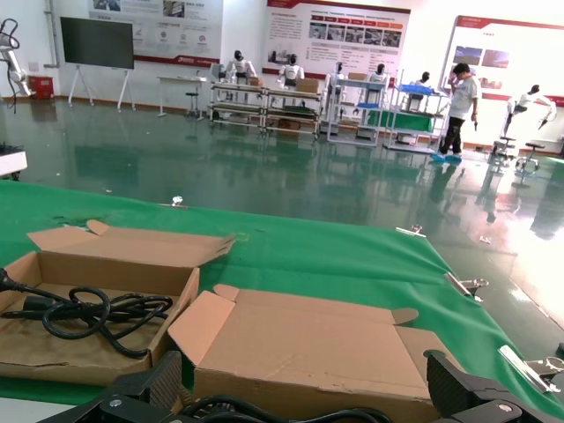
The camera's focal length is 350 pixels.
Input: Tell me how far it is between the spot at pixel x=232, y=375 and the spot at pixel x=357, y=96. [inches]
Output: 238.5 in
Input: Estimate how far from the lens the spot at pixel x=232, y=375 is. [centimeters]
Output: 31.7 cm
